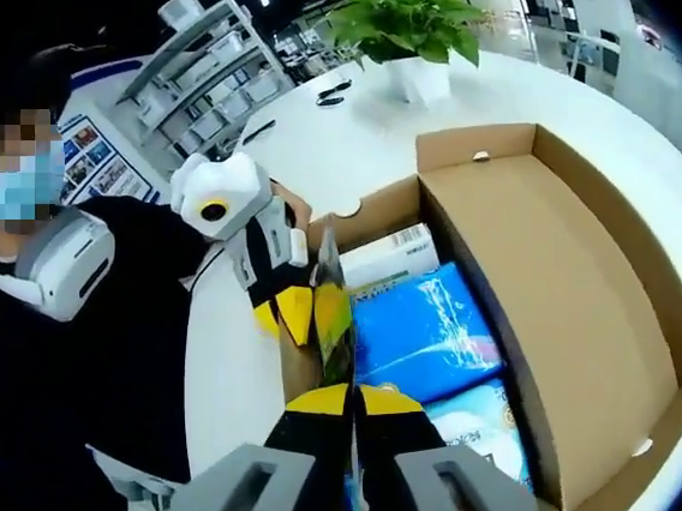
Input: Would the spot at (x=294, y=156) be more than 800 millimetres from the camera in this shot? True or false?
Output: False
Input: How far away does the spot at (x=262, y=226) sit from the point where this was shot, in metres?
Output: Approximately 0.209 metres
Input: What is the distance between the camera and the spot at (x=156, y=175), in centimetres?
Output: Approximately 183.4 centimetres
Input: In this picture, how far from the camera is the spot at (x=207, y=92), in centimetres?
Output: Approximately 180.2 centimetres
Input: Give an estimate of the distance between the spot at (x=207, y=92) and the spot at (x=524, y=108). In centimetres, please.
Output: Approximately 254.6 centimetres
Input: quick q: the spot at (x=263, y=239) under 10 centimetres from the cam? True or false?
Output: False
